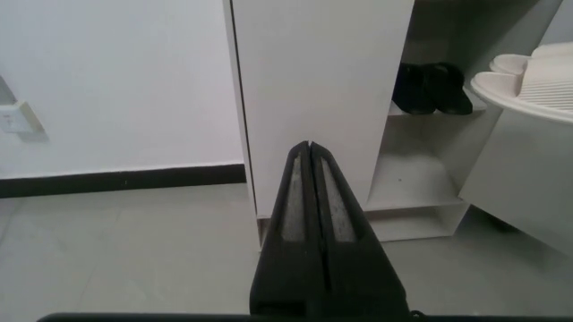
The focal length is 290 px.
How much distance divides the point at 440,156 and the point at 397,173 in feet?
0.44

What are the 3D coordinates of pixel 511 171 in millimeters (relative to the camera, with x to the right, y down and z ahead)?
(442, 10, 569)

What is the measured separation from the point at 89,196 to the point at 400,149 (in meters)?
0.94

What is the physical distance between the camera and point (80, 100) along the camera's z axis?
0.72 meters

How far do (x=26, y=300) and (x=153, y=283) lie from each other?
28.7 cm

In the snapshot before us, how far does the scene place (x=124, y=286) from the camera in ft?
2.27

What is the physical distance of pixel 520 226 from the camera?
1.969ft

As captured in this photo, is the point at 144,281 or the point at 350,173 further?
the point at 144,281

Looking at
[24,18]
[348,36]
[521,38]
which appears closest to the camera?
[348,36]

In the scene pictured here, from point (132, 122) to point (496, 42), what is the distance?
33.30 inches

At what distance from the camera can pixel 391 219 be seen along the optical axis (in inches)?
31.10

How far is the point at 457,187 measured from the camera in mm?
706

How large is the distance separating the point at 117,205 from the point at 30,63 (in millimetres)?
415

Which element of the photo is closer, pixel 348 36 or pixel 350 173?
pixel 348 36

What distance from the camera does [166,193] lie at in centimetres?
89.9

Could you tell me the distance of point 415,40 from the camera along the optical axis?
2.317 feet

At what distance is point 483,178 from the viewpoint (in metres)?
0.61

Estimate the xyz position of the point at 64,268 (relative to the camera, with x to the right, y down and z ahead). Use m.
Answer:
(-0.550, 0.256, 0.732)

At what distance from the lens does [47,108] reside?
731mm

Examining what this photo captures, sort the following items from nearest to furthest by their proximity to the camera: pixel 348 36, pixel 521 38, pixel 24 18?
1. pixel 348 36
2. pixel 521 38
3. pixel 24 18

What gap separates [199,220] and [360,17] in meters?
0.65

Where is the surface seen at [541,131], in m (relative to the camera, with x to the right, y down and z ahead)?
(0.443, -0.061, 0.505)

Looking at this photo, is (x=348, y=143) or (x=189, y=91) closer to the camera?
(x=348, y=143)
